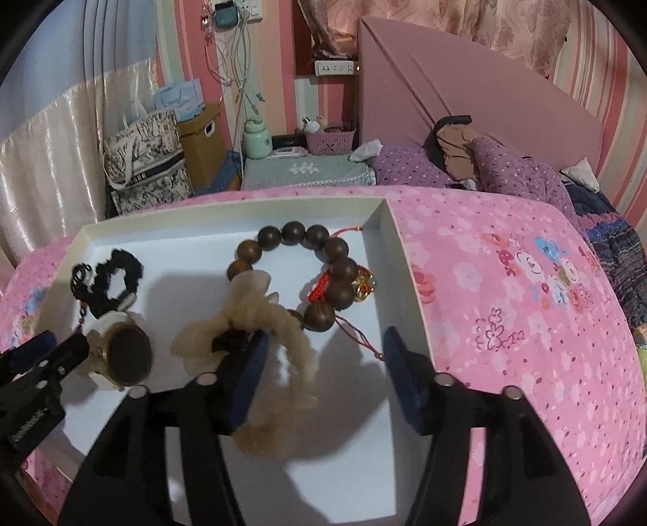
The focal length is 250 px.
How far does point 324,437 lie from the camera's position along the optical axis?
11.6 cm

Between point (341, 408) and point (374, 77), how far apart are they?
0.936 meters

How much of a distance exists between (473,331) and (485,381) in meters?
0.036

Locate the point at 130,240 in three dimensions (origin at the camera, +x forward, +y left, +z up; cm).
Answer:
(20.3, 20.4, 2.7)

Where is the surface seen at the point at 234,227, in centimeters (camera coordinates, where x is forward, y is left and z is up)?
(20.5, 7.8, 3.3)

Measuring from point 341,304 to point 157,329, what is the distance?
5.49 inches

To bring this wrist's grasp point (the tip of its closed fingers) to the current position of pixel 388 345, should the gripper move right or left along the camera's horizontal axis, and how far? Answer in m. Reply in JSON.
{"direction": "right", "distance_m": 0.028}

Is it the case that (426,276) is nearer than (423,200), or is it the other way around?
(426,276)

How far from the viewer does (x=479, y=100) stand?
2.367 ft

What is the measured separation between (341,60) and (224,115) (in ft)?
1.701

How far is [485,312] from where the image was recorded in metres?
0.153

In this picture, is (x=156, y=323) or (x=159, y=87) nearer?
(x=156, y=323)

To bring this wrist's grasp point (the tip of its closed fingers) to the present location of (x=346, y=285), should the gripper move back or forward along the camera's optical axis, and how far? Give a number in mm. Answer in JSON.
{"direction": "forward", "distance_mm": 29}

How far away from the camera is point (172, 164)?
22.61 inches

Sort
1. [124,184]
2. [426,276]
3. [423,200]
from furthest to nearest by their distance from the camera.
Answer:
1. [124,184]
2. [423,200]
3. [426,276]

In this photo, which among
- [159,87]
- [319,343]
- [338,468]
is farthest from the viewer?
[159,87]

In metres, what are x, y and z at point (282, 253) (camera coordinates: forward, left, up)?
(0.197, 0.033, 0.010)

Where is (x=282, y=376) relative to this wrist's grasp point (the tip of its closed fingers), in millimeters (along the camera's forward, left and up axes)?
(9, 26, -30)

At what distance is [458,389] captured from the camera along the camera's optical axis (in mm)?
67

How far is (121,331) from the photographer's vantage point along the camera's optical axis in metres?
0.114

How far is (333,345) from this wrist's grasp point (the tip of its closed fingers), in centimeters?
2.7

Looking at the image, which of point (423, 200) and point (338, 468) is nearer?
point (338, 468)

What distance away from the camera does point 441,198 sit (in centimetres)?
23.8

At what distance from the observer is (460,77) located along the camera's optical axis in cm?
66.6

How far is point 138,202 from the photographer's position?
0.593 m

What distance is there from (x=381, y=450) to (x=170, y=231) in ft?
0.795

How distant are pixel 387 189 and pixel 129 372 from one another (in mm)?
277
